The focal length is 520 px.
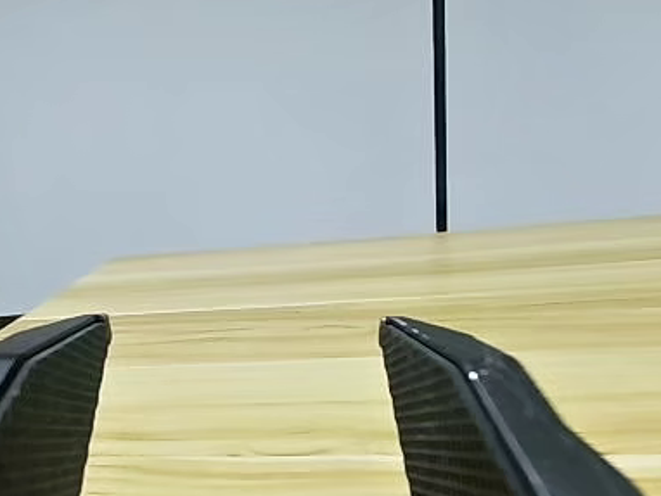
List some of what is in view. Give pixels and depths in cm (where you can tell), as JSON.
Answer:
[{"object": "pale wall", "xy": [135, 68]}, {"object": "thin dark pole", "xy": [440, 33], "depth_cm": 88.5}]

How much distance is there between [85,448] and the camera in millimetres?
84

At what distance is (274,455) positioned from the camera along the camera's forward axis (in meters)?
0.299

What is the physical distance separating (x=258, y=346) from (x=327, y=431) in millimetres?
149

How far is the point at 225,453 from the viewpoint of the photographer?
0.985 feet

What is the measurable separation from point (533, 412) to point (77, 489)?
70 mm

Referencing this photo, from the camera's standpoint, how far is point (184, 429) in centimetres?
32.8

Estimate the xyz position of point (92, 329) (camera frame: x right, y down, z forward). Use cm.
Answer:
(-4.2, 1.4, 8.6)

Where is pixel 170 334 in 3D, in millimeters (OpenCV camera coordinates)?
(-158, 85, 496)

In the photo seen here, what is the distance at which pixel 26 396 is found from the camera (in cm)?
6.1

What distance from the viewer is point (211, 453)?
0.986 feet

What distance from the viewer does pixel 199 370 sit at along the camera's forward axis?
413 millimetres

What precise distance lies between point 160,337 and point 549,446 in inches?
18.78

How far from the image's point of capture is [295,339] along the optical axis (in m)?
0.469
